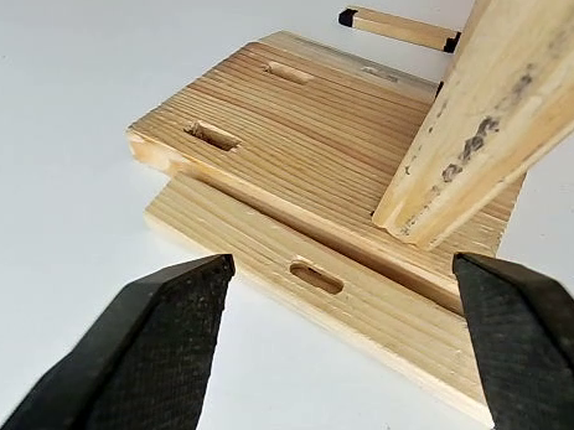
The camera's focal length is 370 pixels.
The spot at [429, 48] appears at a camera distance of 363 millimetres.
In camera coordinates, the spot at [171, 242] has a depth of 239 millimetres.
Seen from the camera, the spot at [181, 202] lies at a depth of 232 millimetres.
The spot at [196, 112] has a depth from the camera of 274 millimetres.
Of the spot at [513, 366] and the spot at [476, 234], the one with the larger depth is the spot at [476, 234].
